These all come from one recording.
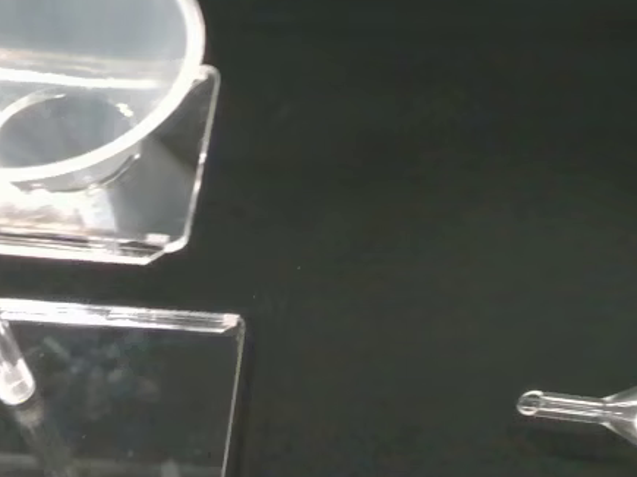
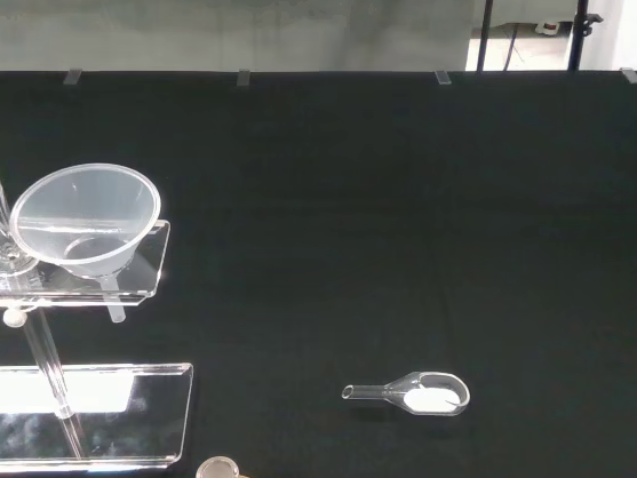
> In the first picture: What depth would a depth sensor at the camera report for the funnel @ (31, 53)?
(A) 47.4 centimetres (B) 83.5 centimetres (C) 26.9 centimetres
(C) 26.9 centimetres
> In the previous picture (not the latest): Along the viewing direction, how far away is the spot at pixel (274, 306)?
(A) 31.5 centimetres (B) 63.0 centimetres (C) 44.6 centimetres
(C) 44.6 centimetres
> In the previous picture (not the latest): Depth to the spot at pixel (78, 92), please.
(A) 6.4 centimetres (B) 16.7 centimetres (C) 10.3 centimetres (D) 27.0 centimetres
(D) 27.0 centimetres
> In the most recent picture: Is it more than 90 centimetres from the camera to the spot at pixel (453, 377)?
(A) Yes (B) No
(B) No
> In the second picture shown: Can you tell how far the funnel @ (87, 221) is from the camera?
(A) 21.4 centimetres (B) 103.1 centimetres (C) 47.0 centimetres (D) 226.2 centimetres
(C) 47.0 centimetres
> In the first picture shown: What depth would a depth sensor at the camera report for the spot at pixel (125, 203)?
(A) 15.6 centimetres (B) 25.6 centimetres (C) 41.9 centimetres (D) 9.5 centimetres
(B) 25.6 centimetres
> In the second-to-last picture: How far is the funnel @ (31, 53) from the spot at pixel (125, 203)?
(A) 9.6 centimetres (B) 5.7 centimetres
(B) 5.7 centimetres
